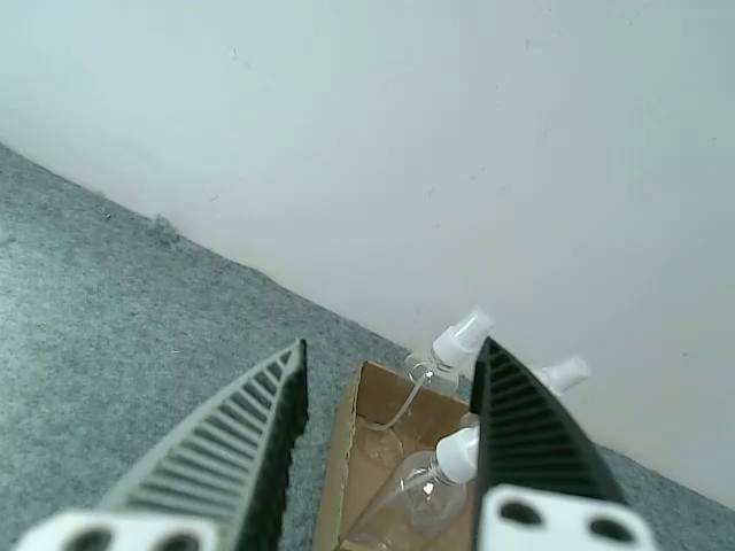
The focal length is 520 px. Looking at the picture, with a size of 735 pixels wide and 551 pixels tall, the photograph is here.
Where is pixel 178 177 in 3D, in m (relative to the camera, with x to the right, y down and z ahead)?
(-0.186, -0.102, 0.512)

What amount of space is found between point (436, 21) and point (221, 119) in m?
0.21

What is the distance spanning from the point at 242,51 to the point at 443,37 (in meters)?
0.17

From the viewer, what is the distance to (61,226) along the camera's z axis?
40.1 cm

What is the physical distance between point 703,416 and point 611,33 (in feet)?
1.25

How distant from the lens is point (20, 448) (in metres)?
0.27

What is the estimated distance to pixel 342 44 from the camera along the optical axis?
0.42m

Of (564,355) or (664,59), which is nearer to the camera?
(664,59)

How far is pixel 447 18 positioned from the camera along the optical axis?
391mm

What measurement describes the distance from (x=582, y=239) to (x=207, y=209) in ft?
1.18

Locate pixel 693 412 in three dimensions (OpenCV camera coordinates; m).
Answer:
(0.327, 0.132, 0.521)

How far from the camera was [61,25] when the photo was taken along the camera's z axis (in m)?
0.47

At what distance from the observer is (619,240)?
45.1cm

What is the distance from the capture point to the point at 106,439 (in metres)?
0.29

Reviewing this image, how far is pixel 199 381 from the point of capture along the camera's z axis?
340 millimetres

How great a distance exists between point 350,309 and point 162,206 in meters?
0.22

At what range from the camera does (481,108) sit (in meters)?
0.42

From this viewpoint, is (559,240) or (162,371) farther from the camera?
(559,240)

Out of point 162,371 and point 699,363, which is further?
point 699,363

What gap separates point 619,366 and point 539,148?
0.24 m

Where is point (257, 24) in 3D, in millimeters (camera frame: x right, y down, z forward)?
(-89, -208, 423)
